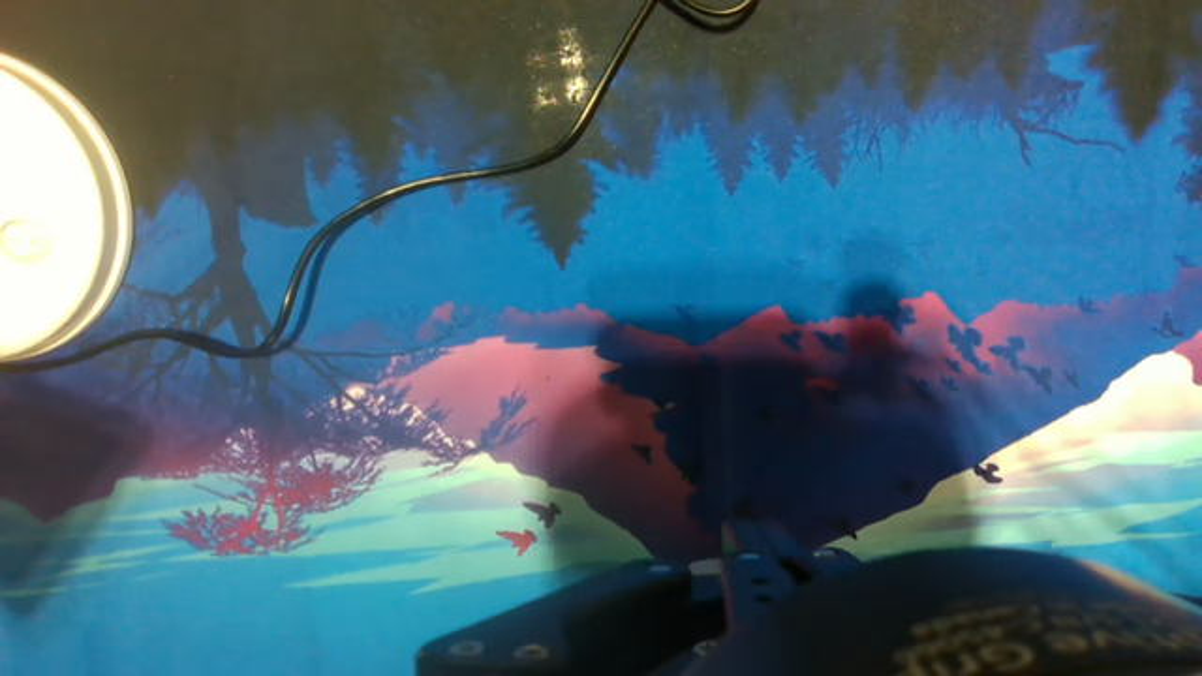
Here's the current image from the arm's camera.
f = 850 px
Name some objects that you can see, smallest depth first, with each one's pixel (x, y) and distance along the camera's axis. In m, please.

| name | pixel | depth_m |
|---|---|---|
| white round container | [66, 226] | 0.380 |
| black cable | [301, 288] | 0.413 |

